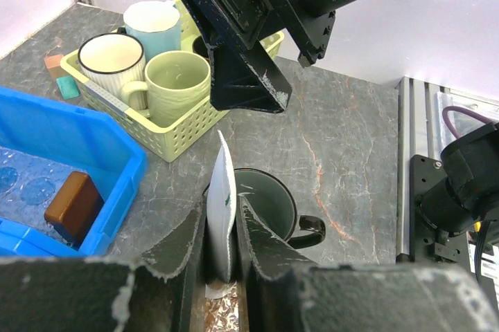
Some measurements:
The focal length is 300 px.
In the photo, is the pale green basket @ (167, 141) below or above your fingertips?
The pale green basket @ (167, 141) appears above the fingertips in the photo.
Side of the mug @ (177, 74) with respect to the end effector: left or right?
It's left for the mug @ (177, 74).
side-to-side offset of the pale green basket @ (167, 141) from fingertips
Roughly 7.2 cm to the left.
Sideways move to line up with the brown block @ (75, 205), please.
Probably 15.5 cm to the left.
